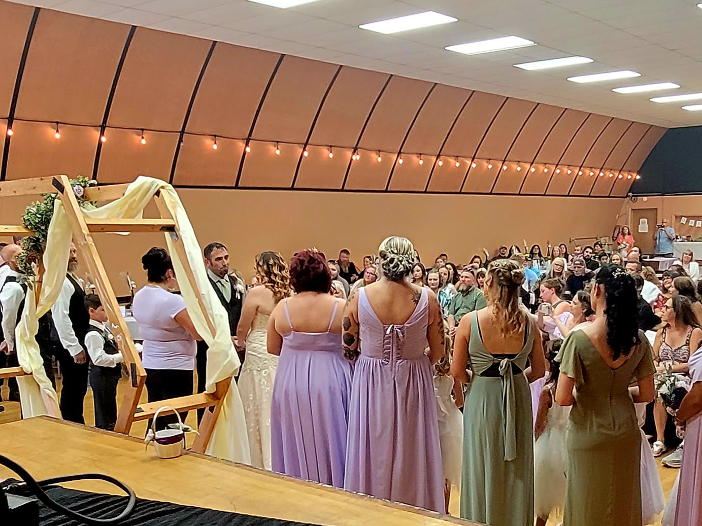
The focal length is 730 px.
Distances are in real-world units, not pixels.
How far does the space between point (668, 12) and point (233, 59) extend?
501 cm

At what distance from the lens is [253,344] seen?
460cm

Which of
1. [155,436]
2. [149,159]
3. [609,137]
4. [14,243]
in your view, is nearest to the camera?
[155,436]

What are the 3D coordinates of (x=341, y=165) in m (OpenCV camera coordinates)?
(-0.15, -1.57, 11.75)

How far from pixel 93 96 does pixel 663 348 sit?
21.9ft

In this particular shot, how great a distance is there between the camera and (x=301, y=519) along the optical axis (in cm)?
171

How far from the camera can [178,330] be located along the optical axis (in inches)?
167

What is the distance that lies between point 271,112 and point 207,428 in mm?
7179

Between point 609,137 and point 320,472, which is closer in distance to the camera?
point 320,472

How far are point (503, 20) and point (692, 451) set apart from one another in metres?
4.78

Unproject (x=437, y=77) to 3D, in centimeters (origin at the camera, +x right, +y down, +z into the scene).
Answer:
(122, -262, 1025)

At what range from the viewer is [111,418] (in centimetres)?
518

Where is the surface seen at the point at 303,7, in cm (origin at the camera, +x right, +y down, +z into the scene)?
(-43, -230, 655)

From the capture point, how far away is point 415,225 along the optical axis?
13211 mm

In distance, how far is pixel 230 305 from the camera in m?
5.75

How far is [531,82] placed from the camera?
10.5 m

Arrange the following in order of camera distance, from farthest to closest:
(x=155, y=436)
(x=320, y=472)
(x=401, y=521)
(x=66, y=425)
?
(x=320, y=472)
(x=66, y=425)
(x=155, y=436)
(x=401, y=521)

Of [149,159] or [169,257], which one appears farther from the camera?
[149,159]

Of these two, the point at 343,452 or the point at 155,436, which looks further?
the point at 343,452

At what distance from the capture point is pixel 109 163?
9155mm

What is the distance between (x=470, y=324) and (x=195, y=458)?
1.66 m

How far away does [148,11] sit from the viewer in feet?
22.0

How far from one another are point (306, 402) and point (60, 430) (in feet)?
4.97
